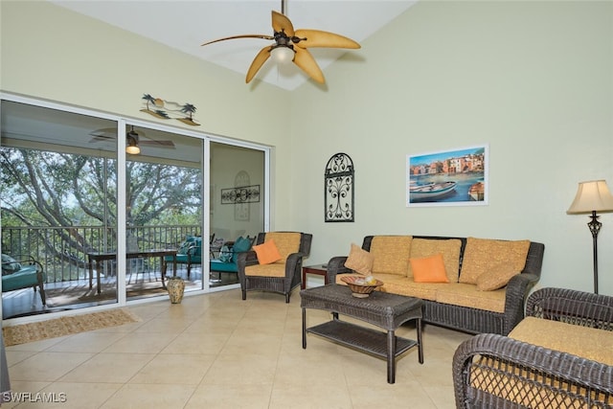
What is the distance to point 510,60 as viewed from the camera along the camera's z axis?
136 inches

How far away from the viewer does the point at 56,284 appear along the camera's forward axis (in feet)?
12.0

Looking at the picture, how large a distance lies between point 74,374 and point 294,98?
478 cm

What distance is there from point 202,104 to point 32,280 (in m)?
2.87

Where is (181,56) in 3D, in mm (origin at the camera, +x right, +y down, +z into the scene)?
(-1678, -1994, 4445)

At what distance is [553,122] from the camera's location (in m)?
3.20

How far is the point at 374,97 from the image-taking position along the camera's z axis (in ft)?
15.1

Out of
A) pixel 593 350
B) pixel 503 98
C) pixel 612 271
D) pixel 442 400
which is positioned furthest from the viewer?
pixel 503 98

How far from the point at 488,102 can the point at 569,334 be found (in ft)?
8.62

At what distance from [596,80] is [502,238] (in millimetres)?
1654

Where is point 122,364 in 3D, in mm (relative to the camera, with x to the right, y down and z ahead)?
(-1365, 1184, 2451)

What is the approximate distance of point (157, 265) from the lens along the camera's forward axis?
439cm

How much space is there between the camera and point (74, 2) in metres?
3.45

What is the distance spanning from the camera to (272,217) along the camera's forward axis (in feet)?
18.2

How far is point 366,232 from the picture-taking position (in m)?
4.63

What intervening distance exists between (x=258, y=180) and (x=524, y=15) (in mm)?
4040

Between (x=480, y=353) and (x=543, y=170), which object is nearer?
(x=480, y=353)

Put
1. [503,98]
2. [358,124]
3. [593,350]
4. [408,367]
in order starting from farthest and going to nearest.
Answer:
[358,124], [503,98], [408,367], [593,350]

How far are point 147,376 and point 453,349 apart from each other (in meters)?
2.39

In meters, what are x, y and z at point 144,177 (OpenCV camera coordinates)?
(-2.09, -0.34, 4.25)

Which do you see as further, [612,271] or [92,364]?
[612,271]

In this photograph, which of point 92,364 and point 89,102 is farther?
point 89,102

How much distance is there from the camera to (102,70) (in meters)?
3.76
